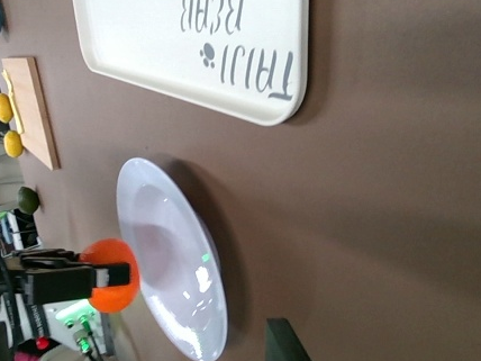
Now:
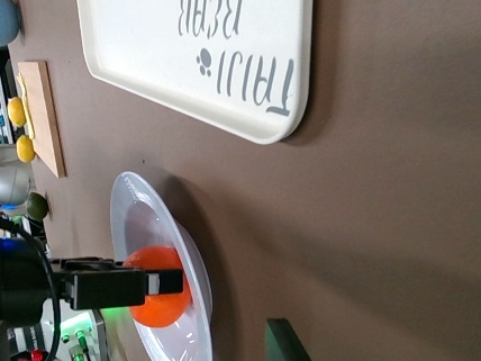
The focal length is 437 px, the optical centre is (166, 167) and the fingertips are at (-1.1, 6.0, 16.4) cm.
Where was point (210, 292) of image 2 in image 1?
[219, 263]
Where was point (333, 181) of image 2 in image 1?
[331, 154]
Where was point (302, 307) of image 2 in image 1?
[307, 265]
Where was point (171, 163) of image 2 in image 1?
[175, 148]
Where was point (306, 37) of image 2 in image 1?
[303, 32]
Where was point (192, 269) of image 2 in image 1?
[205, 241]
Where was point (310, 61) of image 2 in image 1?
[308, 52]
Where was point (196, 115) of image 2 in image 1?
[200, 102]
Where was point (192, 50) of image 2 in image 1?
[195, 44]
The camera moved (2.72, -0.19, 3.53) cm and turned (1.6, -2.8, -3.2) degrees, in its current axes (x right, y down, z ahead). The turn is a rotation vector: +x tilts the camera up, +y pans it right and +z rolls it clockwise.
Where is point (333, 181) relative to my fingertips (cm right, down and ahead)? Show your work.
In image 1: (331, 154)
Lens distortion: small
With the camera's turn undone = (331, 154) rotated by (-1.6, 2.8, 3.2) degrees = (356, 176)
Parallax in x = 356 - 333 = 23 px
Pixels from centre = 356 - 166 = 190 px
Depth = (focal length * move right - pixels from centre * move ahead) / parallax = (437 * 2.72 - 190 * 3.53) / 23 = (1188.64 - 670.7) / 23 = 517.94 / 23 = 22.5 cm
Right of the camera = (x - centre x) * depth / focal length = (333 - 166) * 22.5 / 437 = 8.6 cm
Down from the camera = (y - centre y) * depth / focal length = (181 - 167) * 22.5 / 437 = 0.7 cm
From the fingertips = (right, down, depth) - fingertips = (8.6, 0.7, 22.5) - (-1.1, 6.0, 16.4) = (9.7, -5.3, 6.1) cm
If I closed now, would that point be between the fingertips? no
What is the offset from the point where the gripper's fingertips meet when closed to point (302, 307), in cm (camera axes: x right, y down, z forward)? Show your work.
In image 1: (307, 265)
Lens distortion: small
With the camera's turn undone = (307, 265) rotated by (-1.6, 2.8, 3.2) degrees = (326, 288)
Parallax in x = 326 - 302 = 24 px
Pixels from centre = 326 - 166 = 160 px
Depth = (focal length * move right - pixels from centre * move ahead) / parallax = (437 * 2.72 - 160 * 3.53) / 24 = (1188.64 - 564.8) / 24 = 623.84 / 24 = 26.0 cm
Right of the camera = (x - centre x) * depth / focal length = (302 - 166) * 26.0 / 437 = 8.1 cm
Down from the camera = (y - centre y) * depth / focal length = (307 - 167) * 26.0 / 437 = 8.3 cm
From the fingertips = (right, down, depth) - fingertips = (8.1, 8.3, 26.0) - (-1.1, 6.0, 16.4) = (9.2, 2.3, 9.6) cm
If I closed now, would that point be between the fingertips? no
